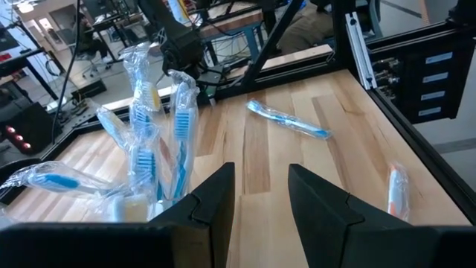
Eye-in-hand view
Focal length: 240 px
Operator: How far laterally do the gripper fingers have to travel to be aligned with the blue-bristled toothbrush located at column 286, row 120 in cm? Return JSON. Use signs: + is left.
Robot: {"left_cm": -7.5}
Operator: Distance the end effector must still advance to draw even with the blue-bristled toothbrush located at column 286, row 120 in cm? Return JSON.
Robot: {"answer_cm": 32.9}
